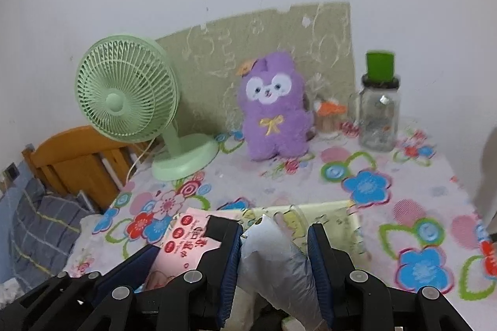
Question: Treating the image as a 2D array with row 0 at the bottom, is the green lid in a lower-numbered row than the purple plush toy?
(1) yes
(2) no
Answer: 2

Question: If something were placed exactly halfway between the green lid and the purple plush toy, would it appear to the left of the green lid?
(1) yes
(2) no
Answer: 1

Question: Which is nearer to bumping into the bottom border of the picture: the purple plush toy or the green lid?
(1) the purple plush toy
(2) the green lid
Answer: 1

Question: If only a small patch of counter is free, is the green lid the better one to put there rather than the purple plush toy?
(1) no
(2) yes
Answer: 2

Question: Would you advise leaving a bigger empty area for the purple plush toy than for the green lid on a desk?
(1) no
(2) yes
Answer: 2

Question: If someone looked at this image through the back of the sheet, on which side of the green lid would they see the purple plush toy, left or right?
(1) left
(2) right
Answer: 2

